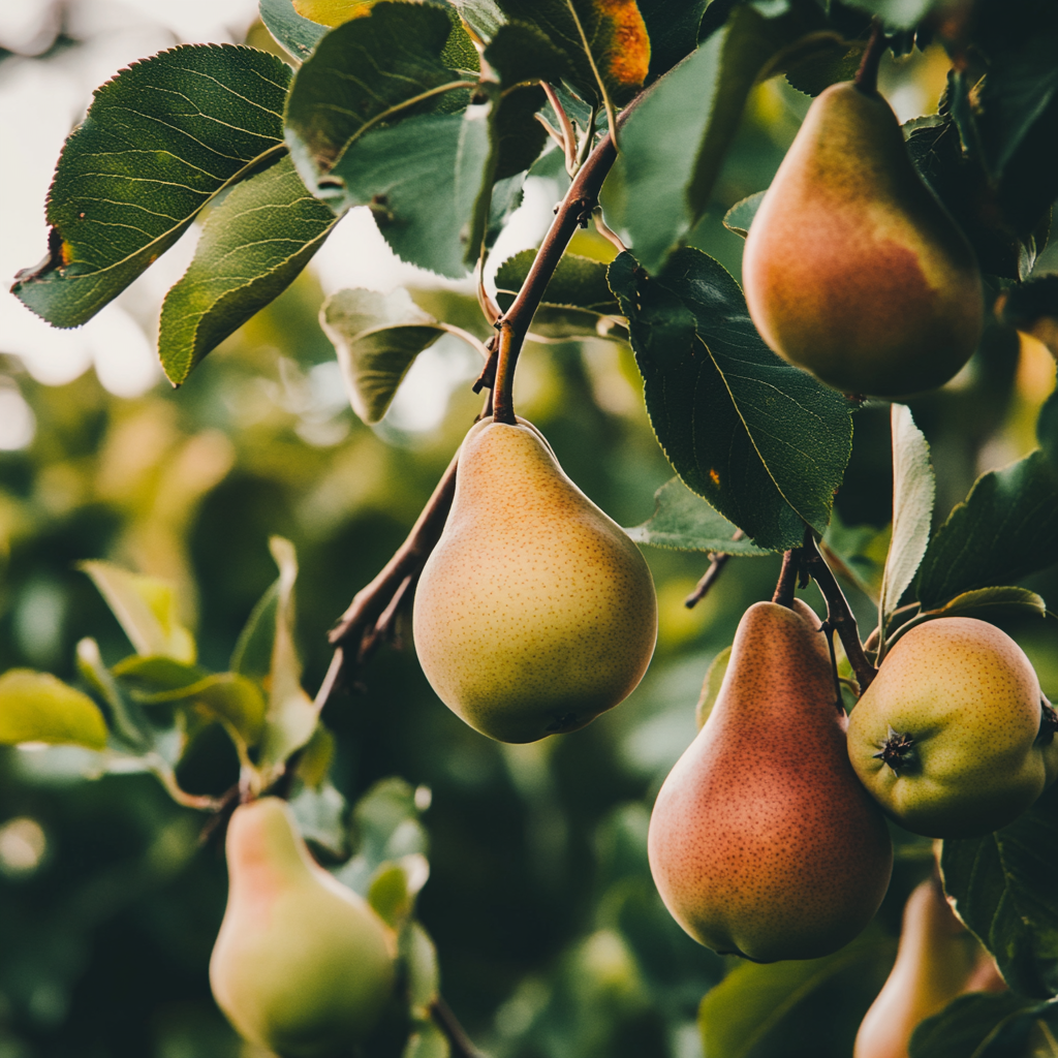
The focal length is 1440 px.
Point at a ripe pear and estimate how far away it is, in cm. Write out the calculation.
Position in the image: (772, 806)
Endpoints: (765, 962), (775, 603)
Size in the image = sqrt((775 - 765)^2 + (962 - 603)^2) = 359 px
True size ≈ 9.5 cm
Distance from the camera = focal length * true size / size in the image = 1440 * 9.5 / 359 = 38.1 cm
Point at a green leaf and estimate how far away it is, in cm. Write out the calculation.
Position in the image: (732, 401)
Endpoints: (625, 253), (820, 530)
Size in the image = sqrt((820 - 625)^2 + (530 - 253)^2) = 339 px
True size ≈ 9.0 cm
Distance from the camera = focal length * true size / size in the image = 1440 * 9.0 / 339 = 38.2 cm
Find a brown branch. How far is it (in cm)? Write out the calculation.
Position in the image: (838, 614)
Endpoints: (806, 535), (870, 684)
Size in the image = sqrt((870 - 806)^2 + (684 - 535)^2) = 162 px
True size ≈ 4.6 cm
Distance from the camera = focal length * true size / size in the image = 1440 * 4.6 / 162 = 40.9 cm
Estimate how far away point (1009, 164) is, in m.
0.31
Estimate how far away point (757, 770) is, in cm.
38.8
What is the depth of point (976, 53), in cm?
31.9
